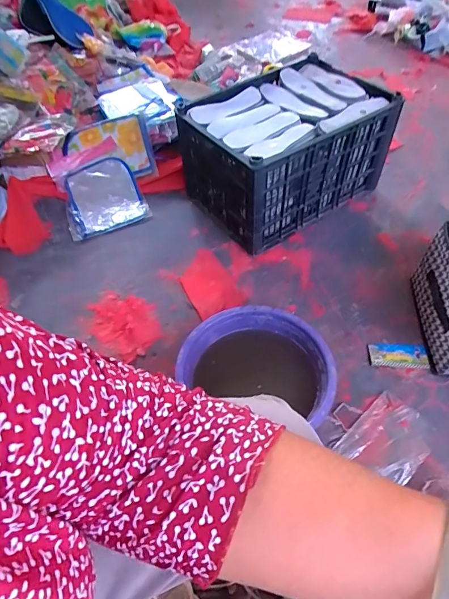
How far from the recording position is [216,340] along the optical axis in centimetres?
83.9

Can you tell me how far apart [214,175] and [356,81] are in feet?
1.529

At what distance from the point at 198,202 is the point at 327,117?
1.407ft

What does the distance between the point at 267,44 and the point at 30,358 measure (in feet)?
7.068

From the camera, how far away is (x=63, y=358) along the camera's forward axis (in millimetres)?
216

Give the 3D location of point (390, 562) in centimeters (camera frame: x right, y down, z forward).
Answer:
(8.0, 12.7, 19.1)

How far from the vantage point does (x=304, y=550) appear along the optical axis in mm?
202

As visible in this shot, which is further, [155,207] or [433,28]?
[433,28]

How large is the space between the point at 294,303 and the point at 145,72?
114.9 cm

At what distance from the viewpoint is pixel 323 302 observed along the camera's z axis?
96.3cm

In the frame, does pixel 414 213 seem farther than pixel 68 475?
Yes

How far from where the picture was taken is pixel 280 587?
0.722 feet

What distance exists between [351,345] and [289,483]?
724mm

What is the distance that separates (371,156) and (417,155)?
34.8 cm

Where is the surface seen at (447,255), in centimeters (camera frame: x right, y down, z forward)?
(46.4, -9.1, 82.7)

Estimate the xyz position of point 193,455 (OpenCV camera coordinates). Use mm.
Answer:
(-18, 91, 232)

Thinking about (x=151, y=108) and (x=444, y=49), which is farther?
(x=444, y=49)

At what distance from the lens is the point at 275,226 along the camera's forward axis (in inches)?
42.11

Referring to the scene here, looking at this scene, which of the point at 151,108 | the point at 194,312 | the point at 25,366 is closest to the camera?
the point at 25,366

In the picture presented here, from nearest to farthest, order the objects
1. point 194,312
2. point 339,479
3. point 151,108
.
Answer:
point 339,479 < point 194,312 < point 151,108

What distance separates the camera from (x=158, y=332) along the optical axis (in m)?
0.940

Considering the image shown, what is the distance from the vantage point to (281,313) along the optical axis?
83.2 cm

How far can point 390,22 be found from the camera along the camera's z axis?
6.198 feet
